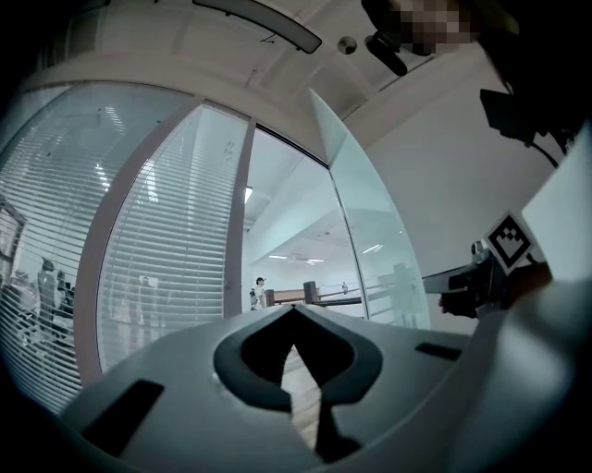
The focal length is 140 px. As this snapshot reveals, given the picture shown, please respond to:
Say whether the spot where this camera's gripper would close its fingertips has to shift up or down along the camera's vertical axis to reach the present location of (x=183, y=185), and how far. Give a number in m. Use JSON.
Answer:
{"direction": "up", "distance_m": 0.247}

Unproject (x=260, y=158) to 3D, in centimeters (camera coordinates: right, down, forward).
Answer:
(-72.4, -157.3, 256.7)

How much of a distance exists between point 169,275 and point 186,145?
0.581 meters

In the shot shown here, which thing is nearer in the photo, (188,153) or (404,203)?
(188,153)

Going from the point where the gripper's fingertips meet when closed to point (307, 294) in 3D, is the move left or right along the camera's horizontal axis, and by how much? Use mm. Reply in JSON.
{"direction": "right", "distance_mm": 166}

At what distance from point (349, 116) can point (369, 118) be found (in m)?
0.472

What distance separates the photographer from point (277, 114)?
1.179 metres

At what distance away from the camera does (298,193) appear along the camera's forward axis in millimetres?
2790

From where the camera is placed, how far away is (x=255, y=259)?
3756 mm

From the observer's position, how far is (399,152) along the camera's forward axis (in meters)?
1.094

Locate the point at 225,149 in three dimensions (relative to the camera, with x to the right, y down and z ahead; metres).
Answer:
(-0.372, -0.457, 0.618)

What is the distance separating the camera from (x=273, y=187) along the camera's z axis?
3321 mm

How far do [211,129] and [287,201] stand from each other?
2466mm

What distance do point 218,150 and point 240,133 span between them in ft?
0.899

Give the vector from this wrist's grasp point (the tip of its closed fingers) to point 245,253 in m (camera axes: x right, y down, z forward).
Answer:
(-1.565, 0.496, 4.023)

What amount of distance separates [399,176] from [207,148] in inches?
59.48

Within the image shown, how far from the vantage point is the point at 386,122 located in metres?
1.309

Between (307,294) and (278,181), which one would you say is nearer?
(307,294)

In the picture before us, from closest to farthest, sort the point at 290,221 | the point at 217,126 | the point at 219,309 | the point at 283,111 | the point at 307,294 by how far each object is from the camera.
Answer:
the point at 219,309 < the point at 217,126 < the point at 283,111 < the point at 307,294 < the point at 290,221

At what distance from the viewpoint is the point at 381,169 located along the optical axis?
4.066ft

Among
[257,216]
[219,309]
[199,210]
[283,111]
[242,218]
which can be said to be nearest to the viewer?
[219,309]

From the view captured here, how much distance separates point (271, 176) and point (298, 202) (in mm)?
962

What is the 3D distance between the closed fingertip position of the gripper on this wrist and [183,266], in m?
0.431

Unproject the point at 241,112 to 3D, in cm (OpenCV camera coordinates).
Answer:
(-42.0, -96.1, 82.8)

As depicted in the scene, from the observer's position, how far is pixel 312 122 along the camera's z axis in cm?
187.3

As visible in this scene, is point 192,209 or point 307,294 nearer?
point 192,209

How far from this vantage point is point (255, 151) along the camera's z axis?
7.912ft
